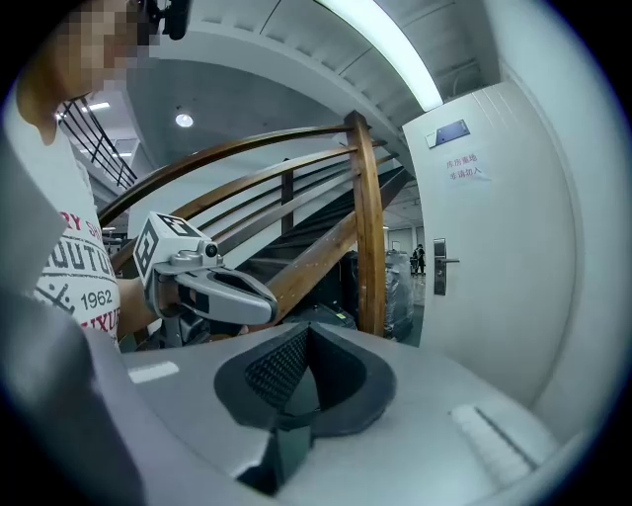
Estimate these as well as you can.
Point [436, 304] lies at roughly 0.76 meters from the camera.
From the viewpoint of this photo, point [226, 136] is 1.68 meters away.
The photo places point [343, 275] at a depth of 1.71 meters.
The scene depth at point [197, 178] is 1.52 meters.
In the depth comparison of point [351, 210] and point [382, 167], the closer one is point [351, 210].
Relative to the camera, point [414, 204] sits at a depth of 3.59 meters.
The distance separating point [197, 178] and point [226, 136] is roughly 0.79 meters.
